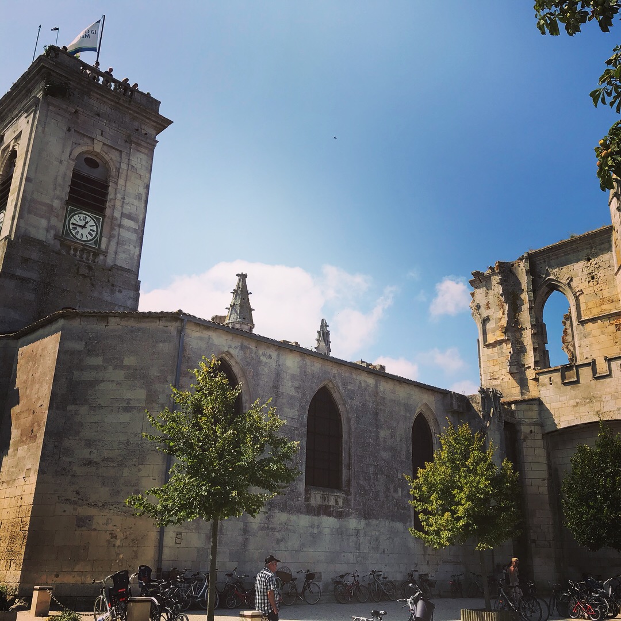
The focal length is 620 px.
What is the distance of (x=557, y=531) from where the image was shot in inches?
842

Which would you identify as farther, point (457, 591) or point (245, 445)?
point (457, 591)

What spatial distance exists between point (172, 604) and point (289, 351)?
26.4ft

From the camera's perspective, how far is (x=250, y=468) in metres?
11.1

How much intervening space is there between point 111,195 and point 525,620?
758 inches

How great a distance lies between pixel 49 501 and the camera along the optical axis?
45.1ft

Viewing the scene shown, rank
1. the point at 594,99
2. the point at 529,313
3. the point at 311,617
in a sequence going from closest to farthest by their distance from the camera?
the point at 594,99 < the point at 311,617 < the point at 529,313

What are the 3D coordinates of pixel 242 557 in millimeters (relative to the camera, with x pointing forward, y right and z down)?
(15000, -1652, 5988)

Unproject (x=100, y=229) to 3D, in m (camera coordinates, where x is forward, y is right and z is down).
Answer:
(22.61, -7.66, -2.97)

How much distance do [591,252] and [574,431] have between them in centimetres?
719

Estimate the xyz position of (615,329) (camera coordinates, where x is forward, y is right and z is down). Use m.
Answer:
(22.70, 11.19, 0.71)

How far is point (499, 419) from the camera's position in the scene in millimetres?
22047

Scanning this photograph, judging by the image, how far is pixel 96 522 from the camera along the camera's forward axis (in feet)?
45.1

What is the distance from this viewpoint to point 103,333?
1543cm

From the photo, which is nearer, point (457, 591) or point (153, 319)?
point (153, 319)

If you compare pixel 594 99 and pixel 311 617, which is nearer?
pixel 594 99

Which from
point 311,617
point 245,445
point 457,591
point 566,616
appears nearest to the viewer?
point 245,445

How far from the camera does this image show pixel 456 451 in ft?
50.6

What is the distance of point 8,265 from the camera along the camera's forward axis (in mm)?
19656

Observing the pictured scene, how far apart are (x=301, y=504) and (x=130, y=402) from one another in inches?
215

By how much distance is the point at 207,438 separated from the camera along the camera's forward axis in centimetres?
1123

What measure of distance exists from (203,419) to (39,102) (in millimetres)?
16224

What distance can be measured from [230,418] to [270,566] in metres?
3.31
